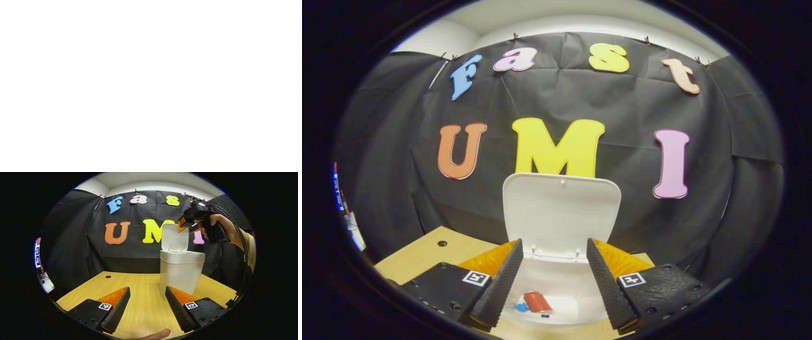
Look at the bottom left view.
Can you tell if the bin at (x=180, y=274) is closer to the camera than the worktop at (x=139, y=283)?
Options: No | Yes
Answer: Yes
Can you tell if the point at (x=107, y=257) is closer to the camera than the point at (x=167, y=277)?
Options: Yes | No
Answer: No
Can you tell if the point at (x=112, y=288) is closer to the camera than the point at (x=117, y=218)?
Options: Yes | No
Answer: Yes
